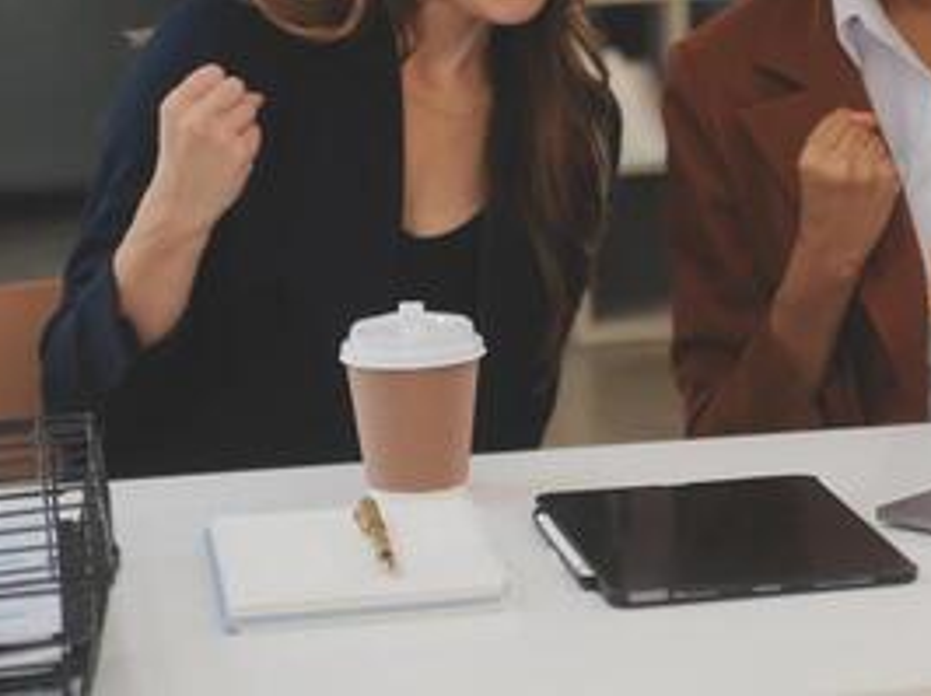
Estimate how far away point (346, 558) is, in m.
1.236
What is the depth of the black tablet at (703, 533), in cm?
128.8
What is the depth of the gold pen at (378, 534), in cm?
127.7
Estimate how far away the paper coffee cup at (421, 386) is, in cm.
139.9
